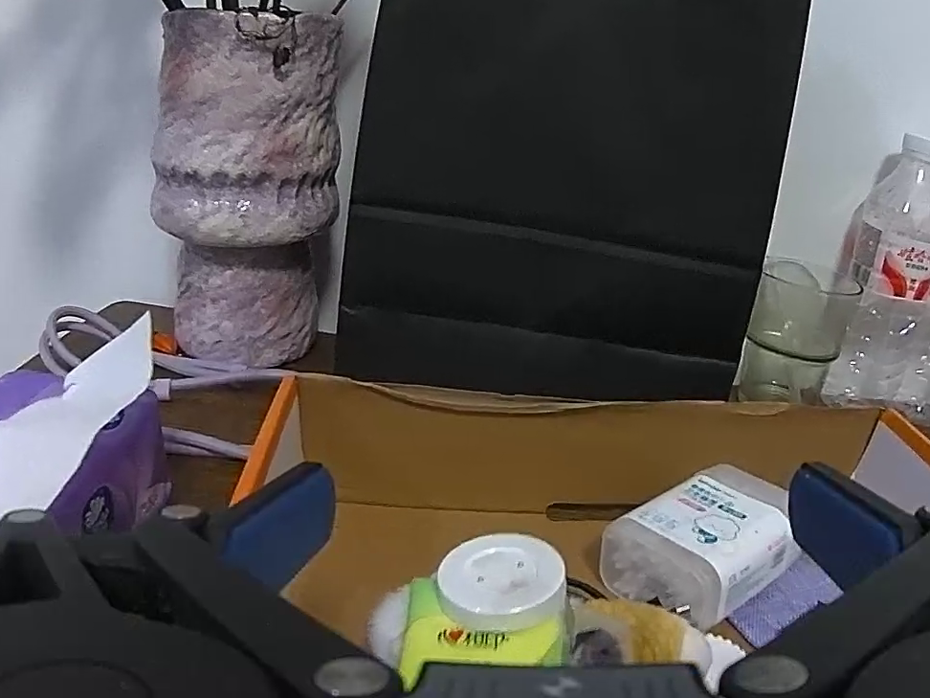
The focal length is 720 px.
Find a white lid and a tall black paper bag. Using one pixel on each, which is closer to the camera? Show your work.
White lid: pixel (496, 607), depth ≈ 19.5 cm
Tall black paper bag: pixel (568, 146), depth ≈ 41.0 cm
Comparison: 19.5 < 41.0
Closer to the camera: white lid
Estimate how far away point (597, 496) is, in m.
0.363
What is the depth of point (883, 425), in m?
0.378
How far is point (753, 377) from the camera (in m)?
0.523
